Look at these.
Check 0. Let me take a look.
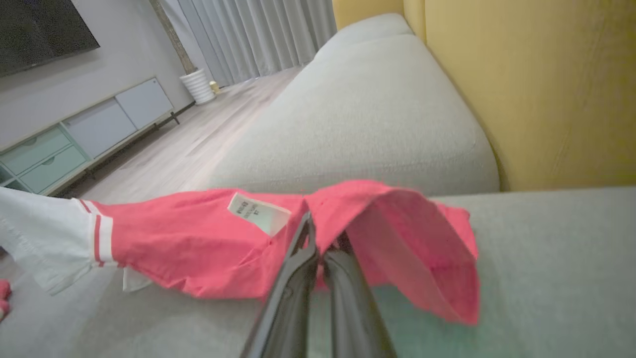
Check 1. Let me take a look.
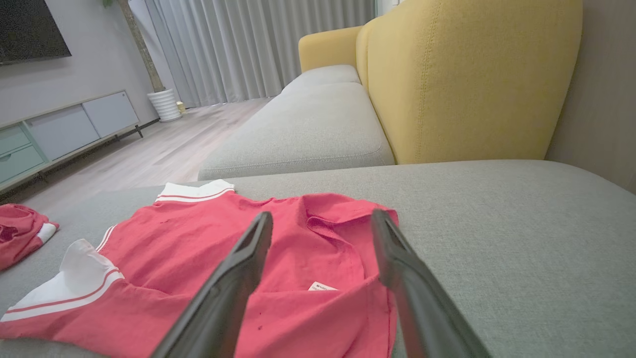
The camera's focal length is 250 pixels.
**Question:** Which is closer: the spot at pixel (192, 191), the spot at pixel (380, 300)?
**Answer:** It's the spot at pixel (380, 300).

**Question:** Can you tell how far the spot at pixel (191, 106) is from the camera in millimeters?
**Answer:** The camera is 3955mm from the spot at pixel (191, 106).

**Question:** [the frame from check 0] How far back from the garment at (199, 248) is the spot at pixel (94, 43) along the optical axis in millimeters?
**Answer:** 1909mm.

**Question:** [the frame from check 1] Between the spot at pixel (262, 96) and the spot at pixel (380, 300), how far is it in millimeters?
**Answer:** Roughly 4036mm.

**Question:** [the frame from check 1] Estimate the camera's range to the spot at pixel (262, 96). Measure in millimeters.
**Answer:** Roughly 3758mm.

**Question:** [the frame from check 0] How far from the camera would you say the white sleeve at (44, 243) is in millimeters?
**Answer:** Around 193mm.

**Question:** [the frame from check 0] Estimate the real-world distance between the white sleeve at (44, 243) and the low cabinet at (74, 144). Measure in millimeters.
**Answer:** I get 2238mm.

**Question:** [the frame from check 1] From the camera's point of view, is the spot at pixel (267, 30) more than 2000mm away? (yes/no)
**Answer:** Yes.

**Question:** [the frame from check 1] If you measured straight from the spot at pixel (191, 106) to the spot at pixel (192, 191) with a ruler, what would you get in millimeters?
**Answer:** approx 4262mm

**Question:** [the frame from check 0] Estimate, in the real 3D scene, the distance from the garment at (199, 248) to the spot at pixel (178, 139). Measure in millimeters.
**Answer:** The distance is about 2351mm.

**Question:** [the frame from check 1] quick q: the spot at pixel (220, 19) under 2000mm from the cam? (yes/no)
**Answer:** No.

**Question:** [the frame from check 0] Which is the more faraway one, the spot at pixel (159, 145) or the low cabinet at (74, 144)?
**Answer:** The spot at pixel (159, 145), by depth.

